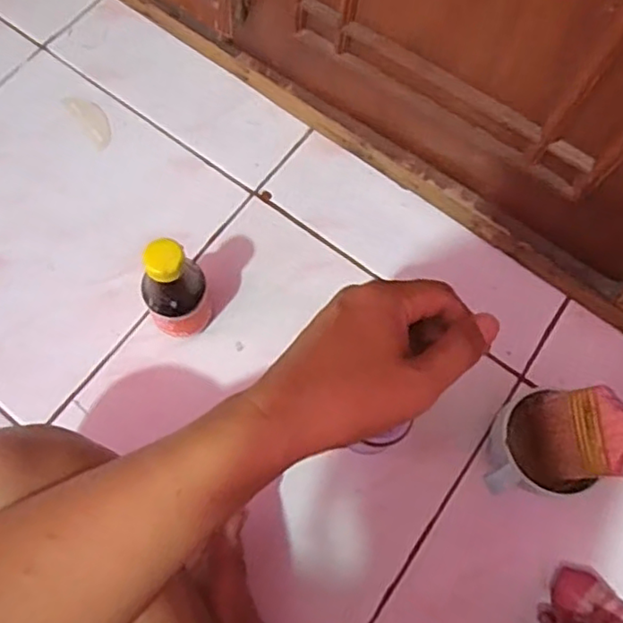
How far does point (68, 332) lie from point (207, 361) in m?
0.131

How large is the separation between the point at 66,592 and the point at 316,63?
465 millimetres

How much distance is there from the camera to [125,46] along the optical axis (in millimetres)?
643

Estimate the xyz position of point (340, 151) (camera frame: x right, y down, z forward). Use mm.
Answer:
(29, -164, 624)

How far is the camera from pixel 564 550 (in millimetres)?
527

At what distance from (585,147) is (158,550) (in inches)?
15.41

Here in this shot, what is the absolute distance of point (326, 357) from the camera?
0.304m

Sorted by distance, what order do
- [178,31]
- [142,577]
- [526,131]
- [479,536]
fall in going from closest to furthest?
[142,577] < [526,131] < [479,536] < [178,31]

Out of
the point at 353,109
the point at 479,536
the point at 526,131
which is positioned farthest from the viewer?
the point at 353,109

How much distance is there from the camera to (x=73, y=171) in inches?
23.36

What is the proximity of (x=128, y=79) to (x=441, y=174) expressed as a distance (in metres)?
0.341

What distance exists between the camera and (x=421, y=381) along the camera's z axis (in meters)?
0.311

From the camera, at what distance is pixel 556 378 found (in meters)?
0.567

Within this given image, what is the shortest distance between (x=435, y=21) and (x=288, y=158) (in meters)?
0.217

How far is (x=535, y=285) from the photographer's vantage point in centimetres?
59.5

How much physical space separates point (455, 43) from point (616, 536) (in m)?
0.405

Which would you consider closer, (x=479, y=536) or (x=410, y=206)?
(x=479, y=536)

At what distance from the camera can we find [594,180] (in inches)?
18.76

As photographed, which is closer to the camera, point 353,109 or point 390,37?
point 390,37

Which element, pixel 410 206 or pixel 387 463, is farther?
pixel 410 206

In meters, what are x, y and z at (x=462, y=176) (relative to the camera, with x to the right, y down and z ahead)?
(0.137, -0.125, 0.569)

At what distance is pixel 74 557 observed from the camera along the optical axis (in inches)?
10.37

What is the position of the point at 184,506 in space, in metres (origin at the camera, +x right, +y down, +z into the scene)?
(-0.056, 0.084, 0.276)
